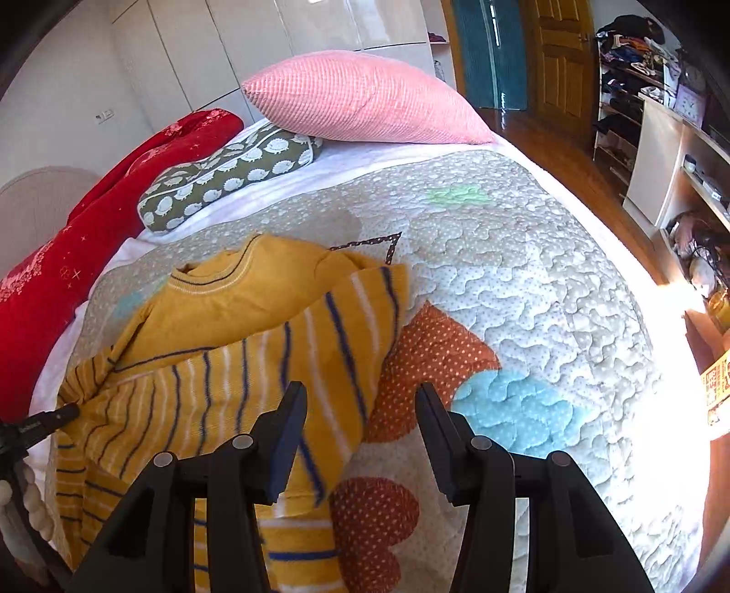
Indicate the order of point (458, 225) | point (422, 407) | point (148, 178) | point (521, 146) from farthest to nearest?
point (521, 146), point (148, 178), point (458, 225), point (422, 407)

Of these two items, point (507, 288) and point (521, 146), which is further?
point (521, 146)

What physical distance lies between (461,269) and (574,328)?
0.11 meters

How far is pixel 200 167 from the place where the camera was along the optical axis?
49.9 cm

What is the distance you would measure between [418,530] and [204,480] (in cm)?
13.5

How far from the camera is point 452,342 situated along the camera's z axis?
19.9 cm

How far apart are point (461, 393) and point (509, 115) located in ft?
9.89

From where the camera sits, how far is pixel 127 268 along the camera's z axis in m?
0.42

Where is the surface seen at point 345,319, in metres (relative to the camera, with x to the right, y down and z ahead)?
(-0.010, 0.003, 0.195)

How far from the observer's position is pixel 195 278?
0.29m

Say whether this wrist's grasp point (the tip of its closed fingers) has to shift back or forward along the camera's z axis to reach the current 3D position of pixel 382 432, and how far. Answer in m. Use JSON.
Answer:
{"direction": "forward", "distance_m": 0.048}

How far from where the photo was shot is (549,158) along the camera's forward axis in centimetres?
134.3

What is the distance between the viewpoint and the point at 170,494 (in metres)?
0.05

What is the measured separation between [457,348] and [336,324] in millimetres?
89

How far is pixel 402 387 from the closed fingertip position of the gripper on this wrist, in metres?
0.07

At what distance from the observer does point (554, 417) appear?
14.4 cm

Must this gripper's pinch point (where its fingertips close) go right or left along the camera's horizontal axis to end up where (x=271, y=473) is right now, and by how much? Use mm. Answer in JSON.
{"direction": "left", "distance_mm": 26}

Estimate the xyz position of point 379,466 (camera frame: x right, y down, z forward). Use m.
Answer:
(0.013, 0.099, 0.162)

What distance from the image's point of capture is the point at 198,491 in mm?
58

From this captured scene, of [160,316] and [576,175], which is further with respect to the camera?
[576,175]

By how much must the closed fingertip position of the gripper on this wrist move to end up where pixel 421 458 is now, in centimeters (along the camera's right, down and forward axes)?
(3.8, 5.5, 2.9)

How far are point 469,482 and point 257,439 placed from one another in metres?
0.06

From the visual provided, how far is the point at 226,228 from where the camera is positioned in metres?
0.40

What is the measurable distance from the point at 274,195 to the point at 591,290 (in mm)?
461

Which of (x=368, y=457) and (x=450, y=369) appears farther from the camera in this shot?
(x=450, y=369)

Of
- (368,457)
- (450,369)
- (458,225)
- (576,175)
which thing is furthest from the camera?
(576,175)

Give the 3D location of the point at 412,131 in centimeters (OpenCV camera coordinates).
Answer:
(8.7, -30.1, 38.5)
